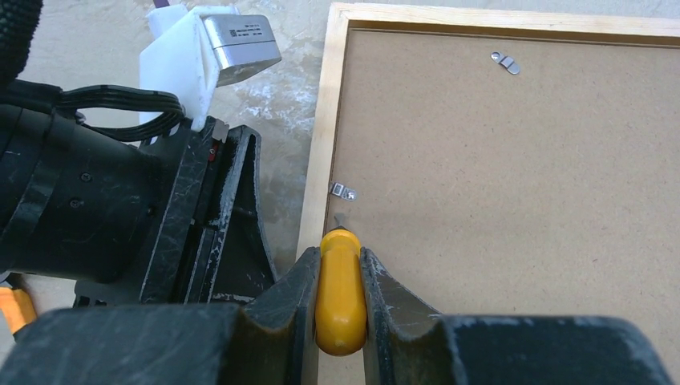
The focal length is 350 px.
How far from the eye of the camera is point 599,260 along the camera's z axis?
0.21 metres

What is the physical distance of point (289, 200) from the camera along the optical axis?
239 mm

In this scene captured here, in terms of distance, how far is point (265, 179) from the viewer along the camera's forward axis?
243 mm

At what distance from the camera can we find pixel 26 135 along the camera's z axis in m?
0.11

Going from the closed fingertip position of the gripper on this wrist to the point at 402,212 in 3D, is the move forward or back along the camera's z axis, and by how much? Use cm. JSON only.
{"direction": "forward", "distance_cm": 7.7}

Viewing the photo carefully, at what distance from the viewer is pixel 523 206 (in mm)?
220

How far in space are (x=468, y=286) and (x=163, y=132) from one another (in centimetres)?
18.5

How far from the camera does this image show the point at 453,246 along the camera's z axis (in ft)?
0.71

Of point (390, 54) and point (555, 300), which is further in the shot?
point (390, 54)

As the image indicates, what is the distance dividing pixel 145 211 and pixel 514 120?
222mm

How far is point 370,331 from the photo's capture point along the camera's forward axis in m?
0.08

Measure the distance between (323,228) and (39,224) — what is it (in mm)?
144

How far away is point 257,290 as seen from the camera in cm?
17.5

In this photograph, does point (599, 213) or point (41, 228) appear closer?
point (41, 228)

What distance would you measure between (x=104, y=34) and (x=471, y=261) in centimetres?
32.9

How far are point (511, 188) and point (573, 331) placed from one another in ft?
0.69

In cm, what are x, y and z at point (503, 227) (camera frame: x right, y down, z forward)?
(9.9, 1.9, 21.8)

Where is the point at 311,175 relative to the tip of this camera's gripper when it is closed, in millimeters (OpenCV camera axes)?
(-21, -41, 83)

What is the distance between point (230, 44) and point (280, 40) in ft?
0.41

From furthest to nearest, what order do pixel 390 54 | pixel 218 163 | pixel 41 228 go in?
pixel 390 54 > pixel 218 163 > pixel 41 228

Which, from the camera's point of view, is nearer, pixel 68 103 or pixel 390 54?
pixel 68 103

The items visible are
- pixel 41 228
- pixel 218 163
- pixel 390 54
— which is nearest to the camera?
pixel 41 228

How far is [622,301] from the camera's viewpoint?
205 mm

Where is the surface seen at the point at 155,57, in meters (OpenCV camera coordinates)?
(-0.092, -0.068, 0.166)

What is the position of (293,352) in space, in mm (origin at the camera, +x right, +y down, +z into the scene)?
(-9, 27, 60)

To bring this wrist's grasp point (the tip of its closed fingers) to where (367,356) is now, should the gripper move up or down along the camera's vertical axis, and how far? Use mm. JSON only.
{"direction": "down", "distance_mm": 19}

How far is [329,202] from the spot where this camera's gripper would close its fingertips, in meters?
0.09
